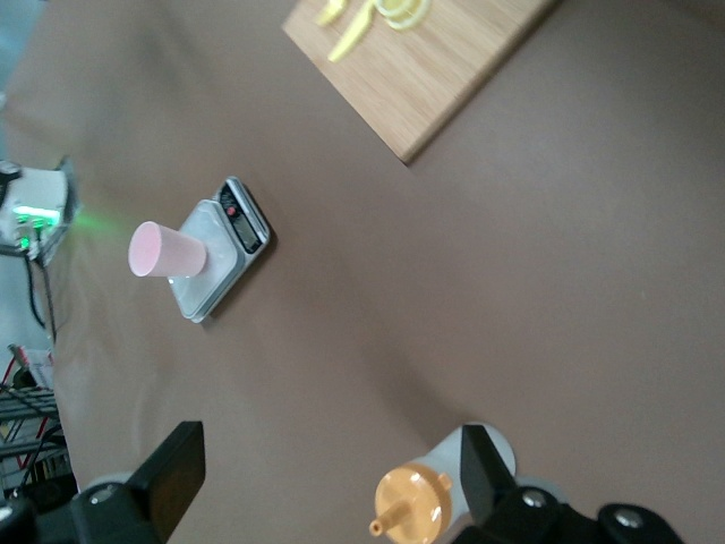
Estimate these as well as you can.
(1) Could you estimate how far the spot at (646, 196) is from the camera?
Solution: 38.7 cm
(2) Let me know the depth of the pink cup near (167, 252).
Solution: 59.2 cm
(3) Find the depth of the spot at (53, 48).
Solution: 123.7 cm
(4) what is distance of the spot at (231, 299) to the camera
Solution: 67.5 cm
(5) How far does the camera sit from the spot at (33, 100)?
Solution: 127.2 cm
(6) How distant is the spot at (33, 100) from the pink cup near (167, 252)?
Solution: 108.9 cm
(7) Let me check the distance from the spot at (93, 93) to the spot at (423, 326).
Solution: 104.1 cm
